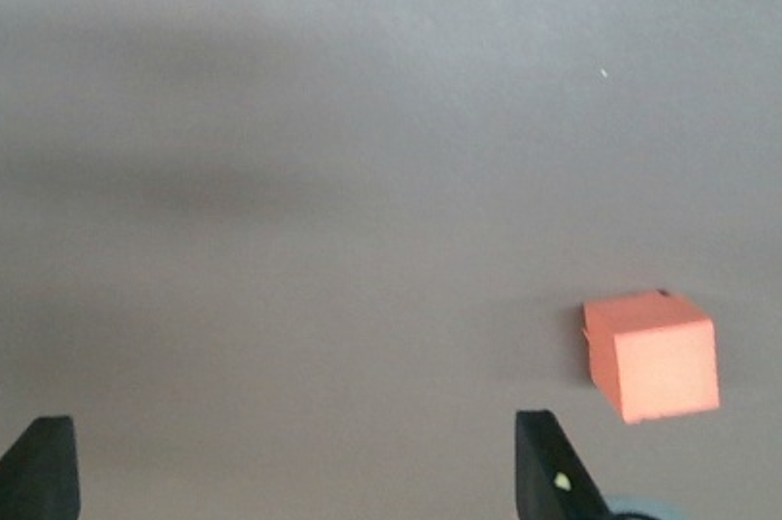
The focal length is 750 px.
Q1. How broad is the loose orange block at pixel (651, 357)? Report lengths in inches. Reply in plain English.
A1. The loose orange block at pixel (651, 357) has a width of 3.3 in.

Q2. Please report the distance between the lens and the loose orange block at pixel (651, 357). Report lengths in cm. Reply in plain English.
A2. The distance between the lens and the loose orange block at pixel (651, 357) is 45.8 cm.

